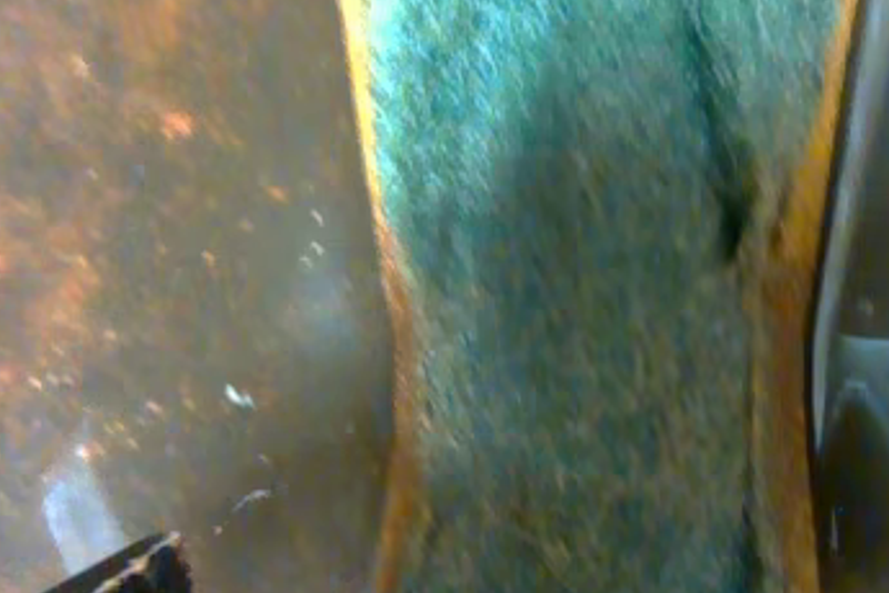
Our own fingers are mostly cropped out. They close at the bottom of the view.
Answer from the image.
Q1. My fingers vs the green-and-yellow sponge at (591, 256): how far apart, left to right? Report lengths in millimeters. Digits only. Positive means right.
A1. 2

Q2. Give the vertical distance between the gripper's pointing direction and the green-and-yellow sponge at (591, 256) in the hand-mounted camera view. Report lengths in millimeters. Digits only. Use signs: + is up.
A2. 40

